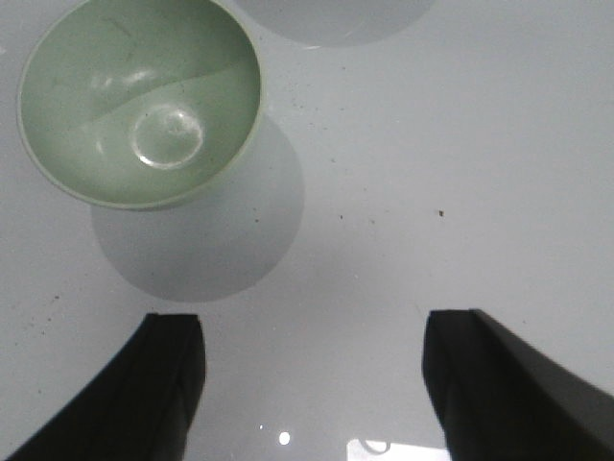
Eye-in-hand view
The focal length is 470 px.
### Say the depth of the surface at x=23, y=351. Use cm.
28.2 cm

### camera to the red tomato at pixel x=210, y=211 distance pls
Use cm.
I can't see the red tomato here.

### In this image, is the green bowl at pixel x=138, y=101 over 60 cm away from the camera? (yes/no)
no

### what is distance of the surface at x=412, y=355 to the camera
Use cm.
27.8 cm

